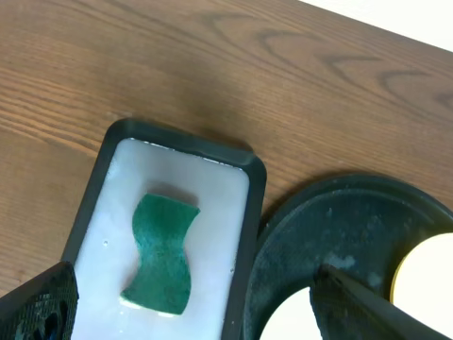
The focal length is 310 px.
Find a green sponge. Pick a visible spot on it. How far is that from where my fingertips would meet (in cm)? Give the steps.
Where the fingertips would meet: at (191, 278), depth: about 9.5 cm
Green sponge: at (158, 291), depth: about 30.5 cm
Ahead = object depth - fingertip depth = 30.5 - 9.5 = 21.0 cm
Right of the fingertips: about -3.5 cm
Down from the fingertips: about 8.7 cm
Distance = sqrt(ahead^2 + right^2 + down^2) = sqrt(21.0^2 + (-3.5)^2 + 8.7^2) = 23.0 cm
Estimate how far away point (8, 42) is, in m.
0.39
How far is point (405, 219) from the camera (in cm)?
40.3
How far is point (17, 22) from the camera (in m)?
0.40
